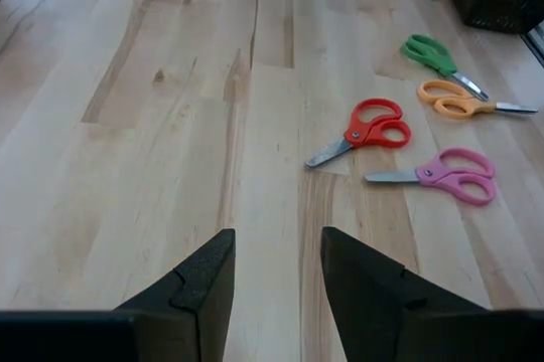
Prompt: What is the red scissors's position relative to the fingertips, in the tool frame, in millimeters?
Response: right by 88, up by 2, forward by 182

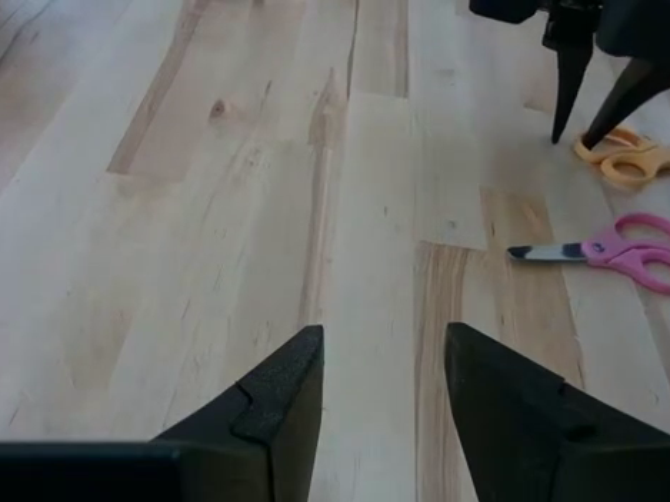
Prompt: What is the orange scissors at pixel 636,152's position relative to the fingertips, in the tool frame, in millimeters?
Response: right by 194, up by 18, forward by 233

